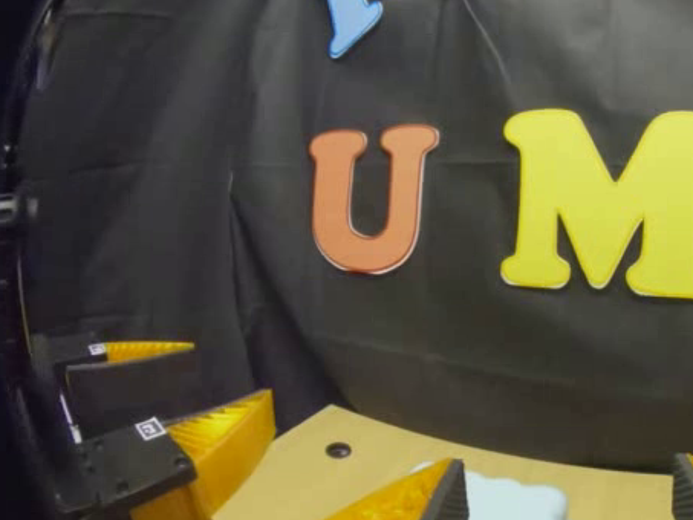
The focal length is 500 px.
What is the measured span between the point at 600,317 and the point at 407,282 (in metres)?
0.393

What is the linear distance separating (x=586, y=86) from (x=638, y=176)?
0.201 metres

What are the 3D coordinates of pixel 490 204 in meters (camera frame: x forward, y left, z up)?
(0.869, -0.254, 0.116)

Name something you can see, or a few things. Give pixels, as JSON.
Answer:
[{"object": "tabletop", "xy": [335, 451]}]

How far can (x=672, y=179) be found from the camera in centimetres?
65.6

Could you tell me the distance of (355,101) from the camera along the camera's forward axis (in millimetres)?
1053

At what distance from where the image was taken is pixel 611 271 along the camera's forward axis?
2.418 ft

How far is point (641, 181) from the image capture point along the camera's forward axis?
27.10 inches

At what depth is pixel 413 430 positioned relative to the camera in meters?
1.044

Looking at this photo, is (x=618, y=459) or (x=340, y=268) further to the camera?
(x=340, y=268)

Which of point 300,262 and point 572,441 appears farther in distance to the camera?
point 300,262

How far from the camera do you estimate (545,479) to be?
775mm

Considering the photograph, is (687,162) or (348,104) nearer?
(687,162)

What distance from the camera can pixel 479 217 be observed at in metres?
0.886

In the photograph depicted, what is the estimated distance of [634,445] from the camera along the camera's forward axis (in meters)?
0.748

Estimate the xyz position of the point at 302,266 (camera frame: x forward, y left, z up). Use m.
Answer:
(1.195, 0.107, -0.016)

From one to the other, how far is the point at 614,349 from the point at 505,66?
60.8 centimetres

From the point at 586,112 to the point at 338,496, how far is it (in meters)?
0.869
